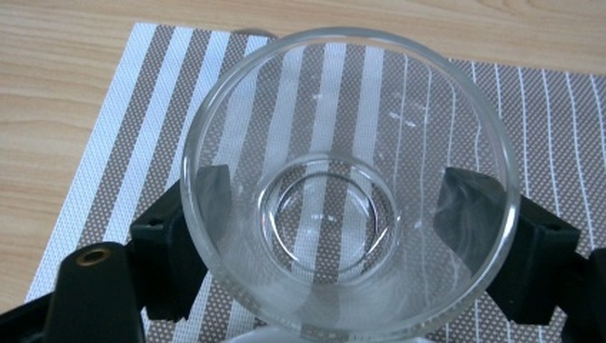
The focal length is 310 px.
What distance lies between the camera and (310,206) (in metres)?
0.140

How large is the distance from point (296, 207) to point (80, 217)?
0.353ft

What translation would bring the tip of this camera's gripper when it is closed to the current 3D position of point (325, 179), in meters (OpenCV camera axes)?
(0.002, -0.003, 0.033)

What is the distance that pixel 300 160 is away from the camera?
0.459 feet

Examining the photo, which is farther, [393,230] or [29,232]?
[29,232]

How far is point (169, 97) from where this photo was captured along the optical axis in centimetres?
17.1

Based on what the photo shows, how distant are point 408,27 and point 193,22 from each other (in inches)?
5.05

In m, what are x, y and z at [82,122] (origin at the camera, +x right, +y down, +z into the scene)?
(-0.120, -0.027, 0.168)

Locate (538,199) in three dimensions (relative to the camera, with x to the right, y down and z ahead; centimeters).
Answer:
(11.4, 1.4, 15.0)

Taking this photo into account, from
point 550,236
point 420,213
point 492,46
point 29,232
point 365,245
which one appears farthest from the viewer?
point 492,46

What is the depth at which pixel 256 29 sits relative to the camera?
184mm

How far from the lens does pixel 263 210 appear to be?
0.432ft

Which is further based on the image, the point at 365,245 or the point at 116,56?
the point at 116,56

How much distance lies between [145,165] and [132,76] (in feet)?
0.183

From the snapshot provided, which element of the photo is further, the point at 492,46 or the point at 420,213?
the point at 492,46

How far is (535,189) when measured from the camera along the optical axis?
0.151 metres

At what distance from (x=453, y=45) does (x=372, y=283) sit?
0.145 m

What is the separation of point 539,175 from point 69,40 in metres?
0.272

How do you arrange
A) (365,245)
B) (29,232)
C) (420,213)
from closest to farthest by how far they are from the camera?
(420,213), (365,245), (29,232)

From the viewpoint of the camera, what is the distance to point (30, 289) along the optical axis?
0.142 metres

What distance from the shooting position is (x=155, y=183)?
0.157 m

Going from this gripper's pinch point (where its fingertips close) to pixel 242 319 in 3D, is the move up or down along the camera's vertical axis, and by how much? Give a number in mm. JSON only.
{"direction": "down", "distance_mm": 59}

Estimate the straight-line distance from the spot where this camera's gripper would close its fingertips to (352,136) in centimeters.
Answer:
2.7

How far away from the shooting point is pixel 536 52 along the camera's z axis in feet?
0.573

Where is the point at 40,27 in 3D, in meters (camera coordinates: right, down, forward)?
(-0.160, -0.088, 0.189)

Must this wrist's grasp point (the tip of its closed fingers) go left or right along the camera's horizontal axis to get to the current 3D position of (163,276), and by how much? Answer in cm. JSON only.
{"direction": "left", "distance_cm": 4.0}

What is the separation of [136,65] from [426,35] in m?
0.169
